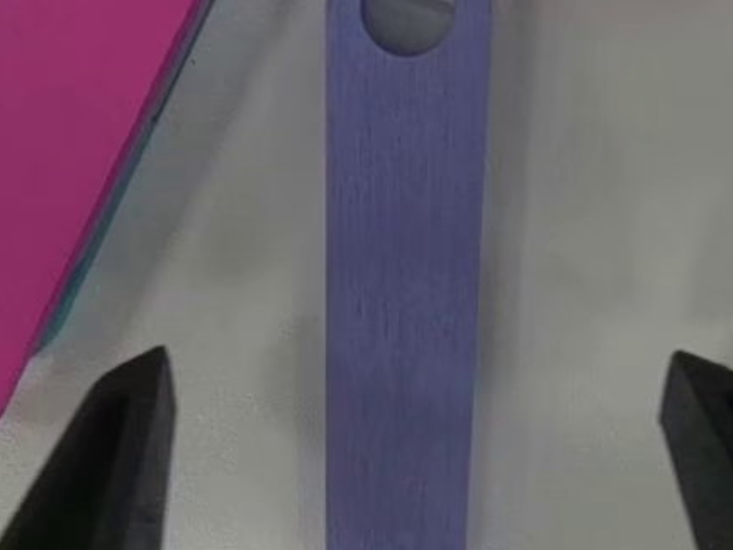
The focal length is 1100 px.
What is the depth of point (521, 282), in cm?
13.4
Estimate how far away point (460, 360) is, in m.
0.133
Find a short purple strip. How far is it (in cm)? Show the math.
Location: (404, 282)
Edge pixels: (324, 287), (482, 287)
Apparent size = 482 − 324 = 158 px
Physical size ≈ 1.9 cm
Depth = focal length × physical size ÷ apparent size = 1100 × 1.9 ÷ 158 = 13.2 cm
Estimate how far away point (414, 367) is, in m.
0.133
